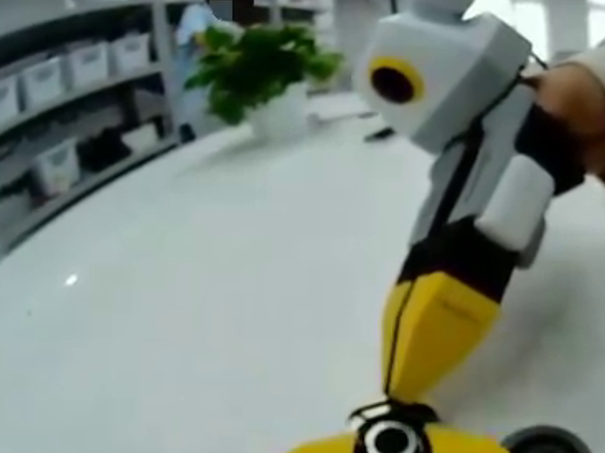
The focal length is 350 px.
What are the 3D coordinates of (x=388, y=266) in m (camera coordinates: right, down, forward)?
(0.061, 0.028, 0.243)

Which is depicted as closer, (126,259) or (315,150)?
(126,259)

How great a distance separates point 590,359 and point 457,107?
0.144 meters

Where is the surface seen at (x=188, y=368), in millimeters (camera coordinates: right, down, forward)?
(-73, 82, 195)

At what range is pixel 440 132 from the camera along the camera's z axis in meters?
0.162

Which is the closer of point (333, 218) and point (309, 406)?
point (309, 406)

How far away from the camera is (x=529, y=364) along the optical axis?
13.5cm

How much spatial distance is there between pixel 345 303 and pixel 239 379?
3.22 inches

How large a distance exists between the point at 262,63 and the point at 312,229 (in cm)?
51.8

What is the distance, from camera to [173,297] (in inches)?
10.93

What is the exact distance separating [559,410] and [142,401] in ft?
0.736

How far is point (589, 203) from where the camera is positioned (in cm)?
26.3

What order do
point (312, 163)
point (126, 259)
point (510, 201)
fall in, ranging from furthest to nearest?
point (312, 163)
point (126, 259)
point (510, 201)

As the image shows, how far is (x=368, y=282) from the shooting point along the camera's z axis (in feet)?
0.758

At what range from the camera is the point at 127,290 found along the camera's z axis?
0.312 metres

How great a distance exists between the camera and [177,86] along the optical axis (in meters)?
2.167

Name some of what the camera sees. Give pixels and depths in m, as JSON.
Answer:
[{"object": "wheel", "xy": [393, 438], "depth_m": 0.111}]

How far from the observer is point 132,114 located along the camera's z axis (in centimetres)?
245.0
